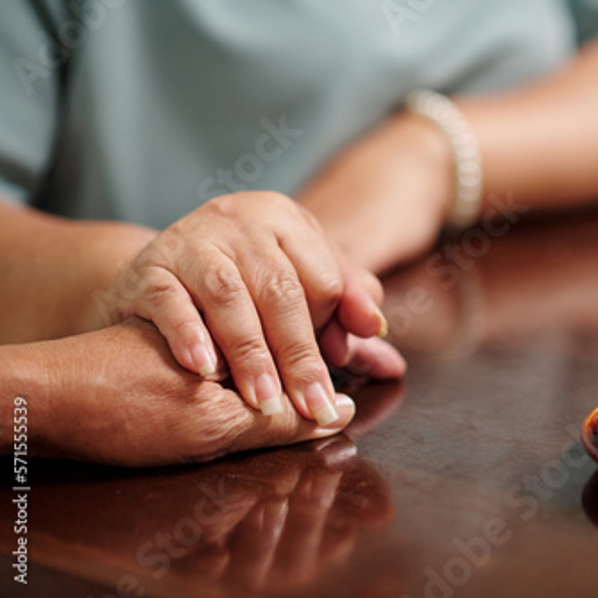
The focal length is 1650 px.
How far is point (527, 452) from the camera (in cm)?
62.2
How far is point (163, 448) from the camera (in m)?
0.623
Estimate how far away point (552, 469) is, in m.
0.608
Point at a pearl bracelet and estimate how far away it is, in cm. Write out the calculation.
Pixel: (461, 154)
Opposite edges: (434, 92), (475, 221)
Size in the image = sqrt((475 - 434)**2 + (221 - 92)**2) = 135 px
Real size ~ 7.6 cm
Depth = focal length * real size / size in the image = 1650 * 7.6 / 135 = 92.9 cm
